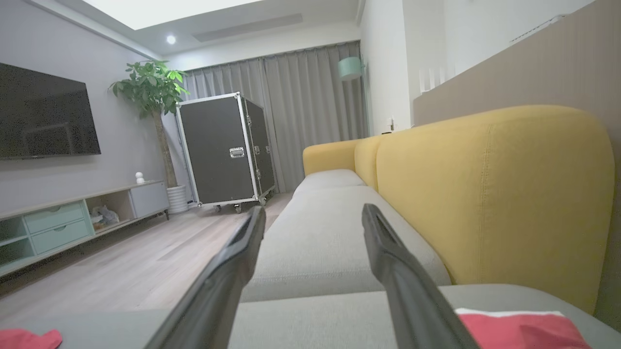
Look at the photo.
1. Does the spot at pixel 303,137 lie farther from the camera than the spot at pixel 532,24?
Yes.
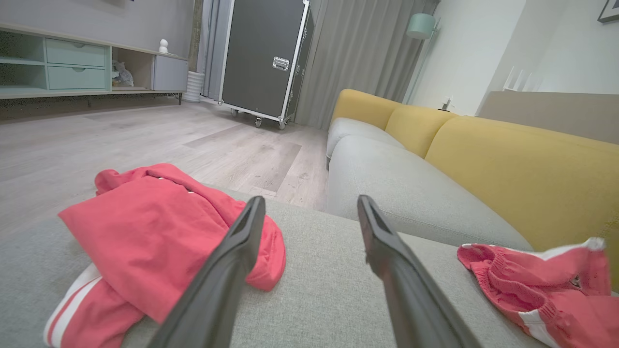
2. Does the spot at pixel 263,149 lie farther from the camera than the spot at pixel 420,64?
No.
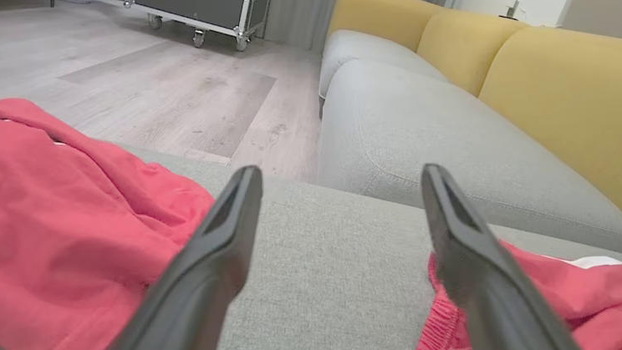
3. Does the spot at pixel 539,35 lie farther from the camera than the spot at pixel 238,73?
No.
